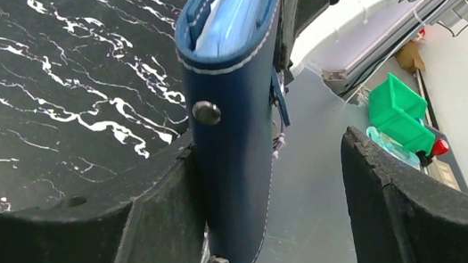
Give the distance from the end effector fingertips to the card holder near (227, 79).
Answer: 66 mm
